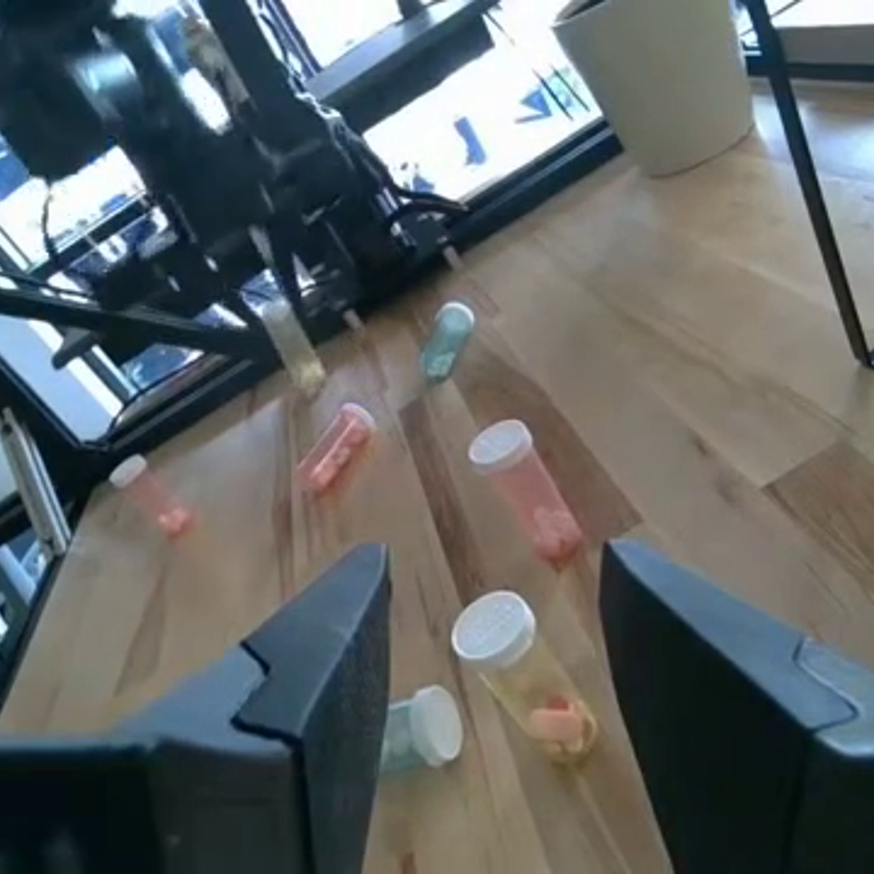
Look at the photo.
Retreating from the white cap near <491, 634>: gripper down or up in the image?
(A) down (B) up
B
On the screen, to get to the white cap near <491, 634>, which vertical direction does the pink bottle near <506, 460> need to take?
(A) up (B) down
B
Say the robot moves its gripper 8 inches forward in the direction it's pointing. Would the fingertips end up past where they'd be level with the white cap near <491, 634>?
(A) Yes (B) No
A
